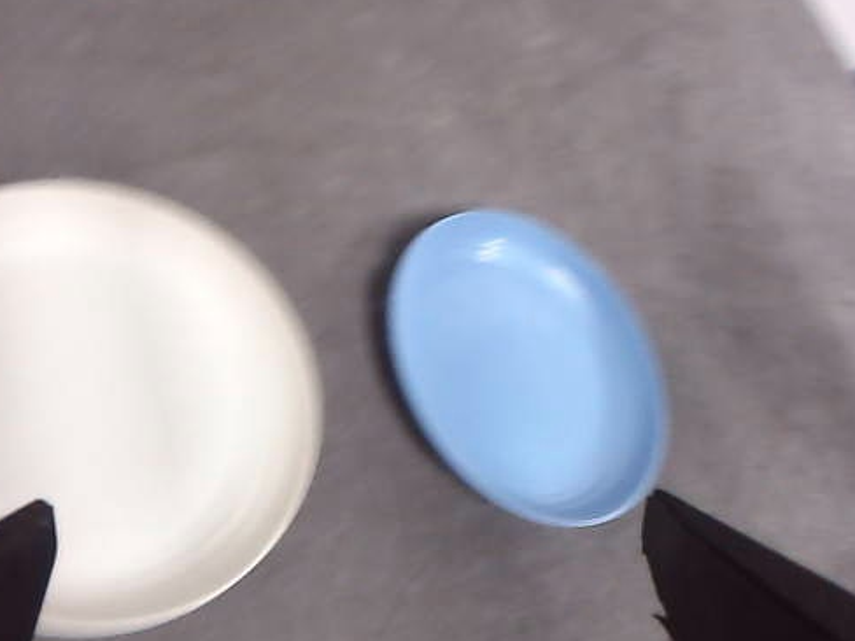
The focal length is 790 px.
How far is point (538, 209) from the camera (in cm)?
57.2
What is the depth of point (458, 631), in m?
0.406
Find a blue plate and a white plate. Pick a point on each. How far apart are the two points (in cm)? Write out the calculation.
Blue plate: at (528, 373), depth: about 49.2 cm
White plate: at (69, 344), depth: about 36.9 cm
Difference in the image plane: about 24.1 cm
Depth difference = 49.2 - 36.9 = 12.3 cm
Distance = sqrt(difference in the image plane^2 + depth difference^2) = sqrt(24.1^2 + 12.3^2) = 27.1 cm
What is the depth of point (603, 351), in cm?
52.7
